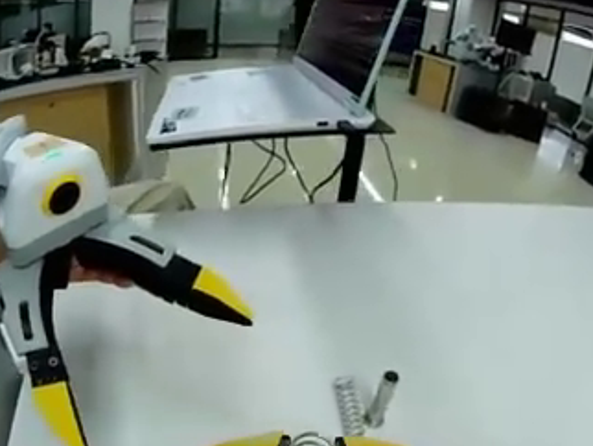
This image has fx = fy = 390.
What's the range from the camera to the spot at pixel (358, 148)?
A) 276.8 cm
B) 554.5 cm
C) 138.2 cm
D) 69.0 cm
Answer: D
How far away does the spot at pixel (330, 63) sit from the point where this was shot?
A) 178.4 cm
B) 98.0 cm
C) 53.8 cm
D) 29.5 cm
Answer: C
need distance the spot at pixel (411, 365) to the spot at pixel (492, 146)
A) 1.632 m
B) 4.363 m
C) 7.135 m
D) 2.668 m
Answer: B
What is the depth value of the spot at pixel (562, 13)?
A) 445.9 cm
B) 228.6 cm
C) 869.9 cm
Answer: A
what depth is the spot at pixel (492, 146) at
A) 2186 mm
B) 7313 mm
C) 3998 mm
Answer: C
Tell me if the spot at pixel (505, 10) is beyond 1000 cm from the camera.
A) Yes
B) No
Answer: B
